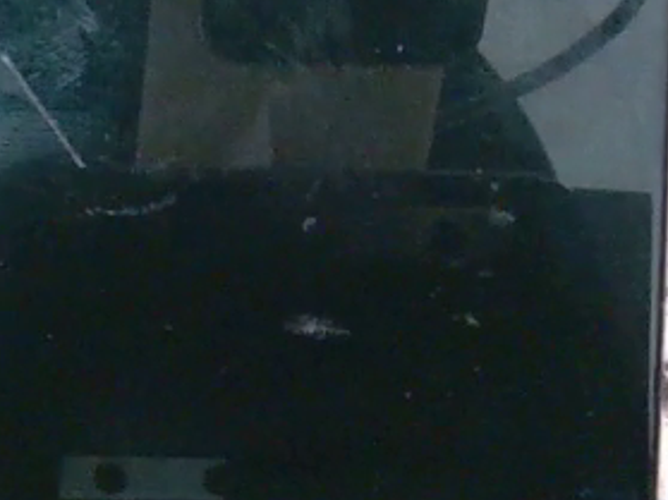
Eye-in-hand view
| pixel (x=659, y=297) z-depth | 0.08 m. |
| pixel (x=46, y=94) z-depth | 0.07 m. |
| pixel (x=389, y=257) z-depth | 0.08 m. |
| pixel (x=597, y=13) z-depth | 0.07 m. |
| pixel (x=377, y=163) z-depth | 0.08 m. |
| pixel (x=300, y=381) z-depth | 0.08 m. |
